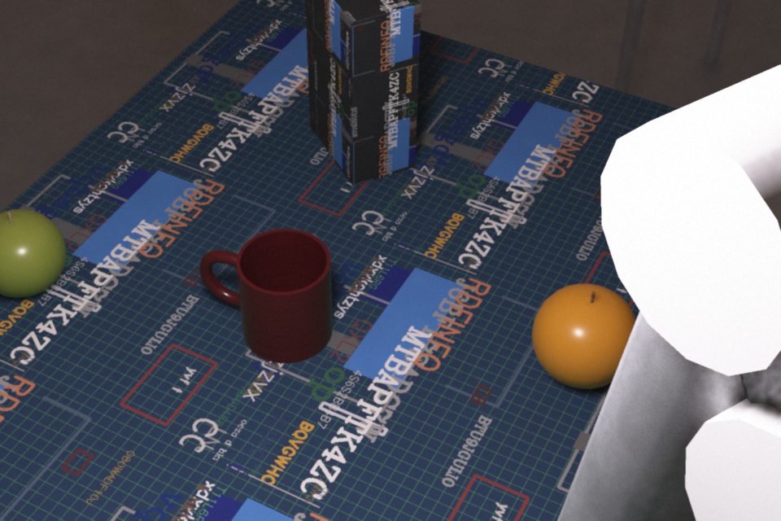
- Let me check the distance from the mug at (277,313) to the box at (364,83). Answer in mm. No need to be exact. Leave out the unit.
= 225
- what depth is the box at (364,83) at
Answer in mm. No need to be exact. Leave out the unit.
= 1004
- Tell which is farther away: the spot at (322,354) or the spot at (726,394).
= spot at (322,354)
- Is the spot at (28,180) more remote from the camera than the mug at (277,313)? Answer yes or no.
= Yes.
